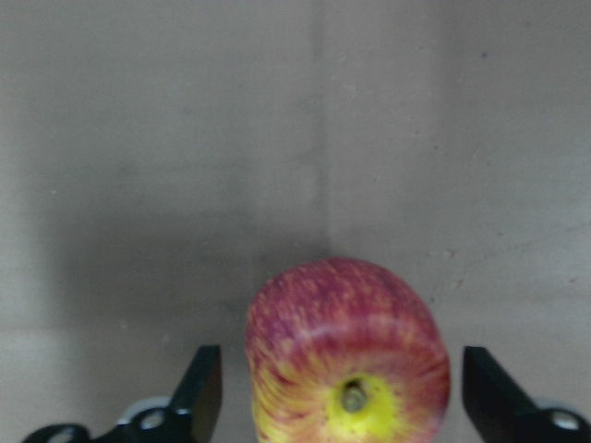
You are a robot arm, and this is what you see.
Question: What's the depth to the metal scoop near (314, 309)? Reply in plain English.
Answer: I can't find the metal scoop in this picture.

Question: Straight-line distance, the spot at pixel (328, 185) to the spot at pixel (449, 290)? Reply in plain English.
Answer: Just about 2.8in.

Question: Compare the spot at pixel (448, 26) with the spot at pixel (404, 390): which one is closer to the camera? Reply in plain English.
Answer: The spot at pixel (404, 390) is closer to the camera.

Question: Work out how far the apple near (347, 356) is from the camera's viewpoint. Reply in plain English.
Answer: Depth: 4.9in.

